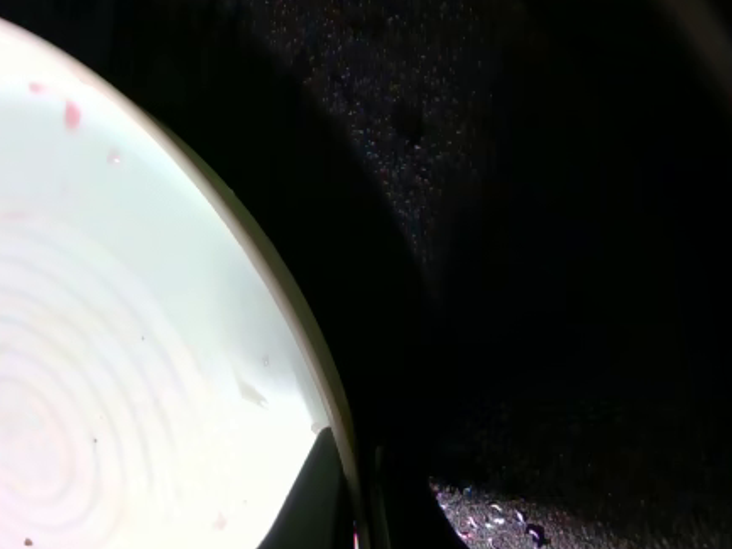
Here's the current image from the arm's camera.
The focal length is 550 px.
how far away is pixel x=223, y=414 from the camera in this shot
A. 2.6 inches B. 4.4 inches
B. 4.4 inches
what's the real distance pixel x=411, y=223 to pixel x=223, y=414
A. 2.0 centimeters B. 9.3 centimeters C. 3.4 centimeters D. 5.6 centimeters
D. 5.6 centimeters
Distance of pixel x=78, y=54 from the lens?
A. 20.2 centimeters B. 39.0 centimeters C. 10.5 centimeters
C. 10.5 centimeters
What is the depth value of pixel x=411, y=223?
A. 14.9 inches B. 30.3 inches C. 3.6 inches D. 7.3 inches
C. 3.6 inches
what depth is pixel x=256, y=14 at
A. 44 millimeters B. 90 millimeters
B. 90 millimeters
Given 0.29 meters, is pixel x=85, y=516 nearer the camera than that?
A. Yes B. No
A. Yes
